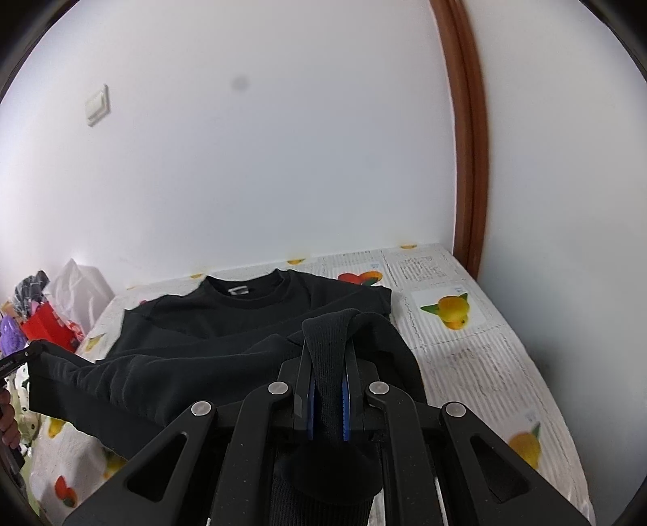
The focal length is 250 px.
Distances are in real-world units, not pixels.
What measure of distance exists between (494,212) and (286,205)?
432 mm

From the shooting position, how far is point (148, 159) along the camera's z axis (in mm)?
406

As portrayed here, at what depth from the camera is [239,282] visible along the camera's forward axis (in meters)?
0.497

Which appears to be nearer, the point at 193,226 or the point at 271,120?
the point at 271,120

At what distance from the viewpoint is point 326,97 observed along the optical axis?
15.00 inches

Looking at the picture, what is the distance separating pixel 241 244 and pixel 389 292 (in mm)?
348

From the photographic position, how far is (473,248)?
491 millimetres

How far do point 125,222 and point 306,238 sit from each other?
1.592ft

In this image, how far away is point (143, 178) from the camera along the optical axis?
42.8cm

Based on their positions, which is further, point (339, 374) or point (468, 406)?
point (468, 406)

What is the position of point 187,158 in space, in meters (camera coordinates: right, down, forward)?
(-0.294, -0.251, 0.423)

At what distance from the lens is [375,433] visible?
0.064 metres

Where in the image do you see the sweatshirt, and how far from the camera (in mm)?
(227, 336), 369 mm

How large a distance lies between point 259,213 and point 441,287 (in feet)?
1.286

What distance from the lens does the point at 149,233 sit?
1.658 ft

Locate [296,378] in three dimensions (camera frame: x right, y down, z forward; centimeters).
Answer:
(-1.1, 3.7, 8.7)

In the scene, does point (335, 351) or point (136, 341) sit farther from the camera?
point (136, 341)

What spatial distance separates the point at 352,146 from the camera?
0.441 m
